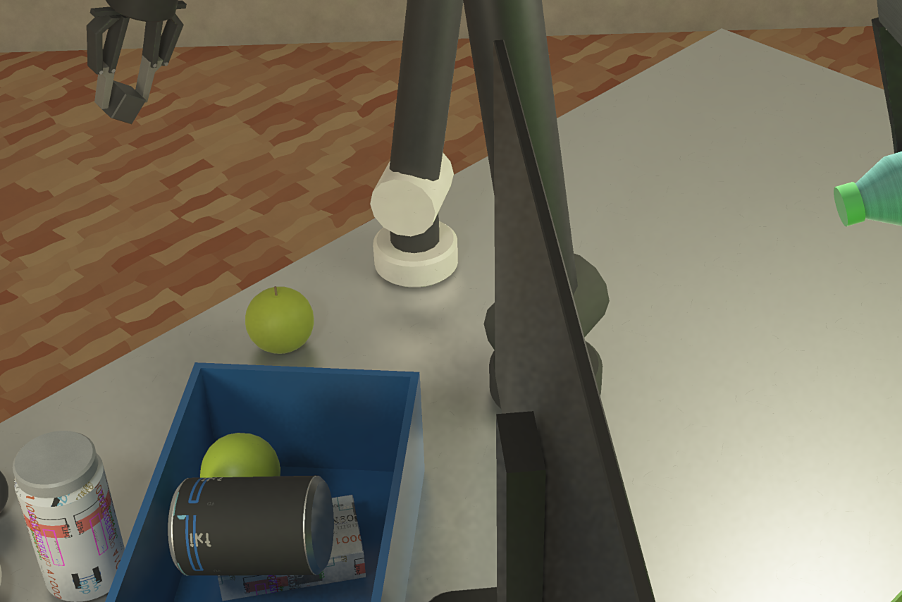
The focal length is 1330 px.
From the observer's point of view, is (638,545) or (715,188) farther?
(715,188)

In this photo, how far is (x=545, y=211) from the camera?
2.613ft

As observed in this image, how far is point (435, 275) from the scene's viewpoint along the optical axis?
144.9 centimetres

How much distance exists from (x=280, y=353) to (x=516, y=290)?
47.5cm

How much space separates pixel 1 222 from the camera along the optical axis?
9.281ft

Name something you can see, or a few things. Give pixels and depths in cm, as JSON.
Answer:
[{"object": "block", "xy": [124, 103], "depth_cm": 144.0}]

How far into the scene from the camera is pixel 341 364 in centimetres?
135.7

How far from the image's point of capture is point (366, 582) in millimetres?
1127

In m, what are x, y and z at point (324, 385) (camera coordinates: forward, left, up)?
(1.172, 0.111, -0.074)

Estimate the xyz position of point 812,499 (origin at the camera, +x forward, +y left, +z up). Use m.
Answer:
(1.194, -0.324, -0.177)

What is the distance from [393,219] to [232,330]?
0.676 feet

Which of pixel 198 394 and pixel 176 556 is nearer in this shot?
pixel 176 556

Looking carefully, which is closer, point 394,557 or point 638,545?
point 638,545

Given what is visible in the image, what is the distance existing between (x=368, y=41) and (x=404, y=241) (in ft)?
6.894

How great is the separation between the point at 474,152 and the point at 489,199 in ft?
4.695

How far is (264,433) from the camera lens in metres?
1.215

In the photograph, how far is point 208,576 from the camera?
3.728ft

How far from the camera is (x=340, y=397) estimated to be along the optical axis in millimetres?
1180
